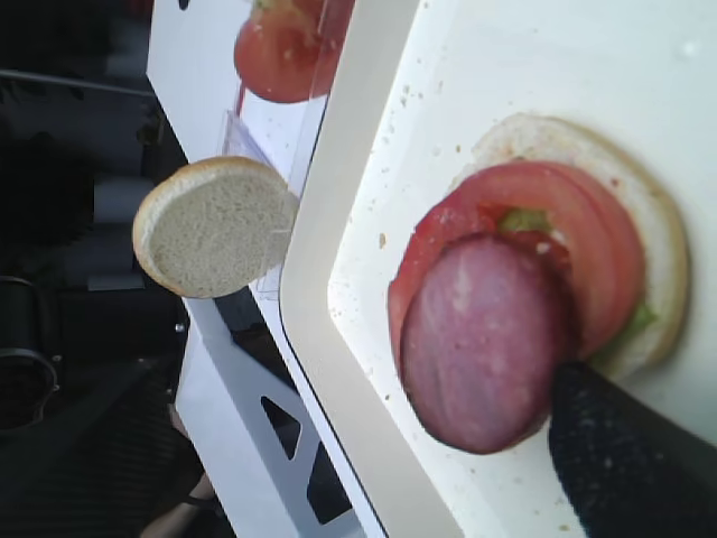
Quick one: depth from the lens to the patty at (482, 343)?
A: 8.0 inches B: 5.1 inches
B: 5.1 inches
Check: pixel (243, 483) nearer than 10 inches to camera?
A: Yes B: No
B: No
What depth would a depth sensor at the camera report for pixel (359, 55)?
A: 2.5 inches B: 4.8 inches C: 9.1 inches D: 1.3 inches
C: 9.1 inches
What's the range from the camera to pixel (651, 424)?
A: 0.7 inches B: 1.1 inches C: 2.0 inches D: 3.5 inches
D: 3.5 inches
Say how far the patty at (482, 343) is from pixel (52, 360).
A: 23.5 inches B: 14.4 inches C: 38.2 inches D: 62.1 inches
B: 14.4 inches
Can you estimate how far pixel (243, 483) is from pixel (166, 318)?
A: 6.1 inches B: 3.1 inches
A: 6.1 inches
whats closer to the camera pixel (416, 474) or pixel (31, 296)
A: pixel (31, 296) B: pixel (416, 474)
B: pixel (416, 474)
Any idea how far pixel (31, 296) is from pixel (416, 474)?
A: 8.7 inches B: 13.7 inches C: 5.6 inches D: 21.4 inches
B: 13.7 inches
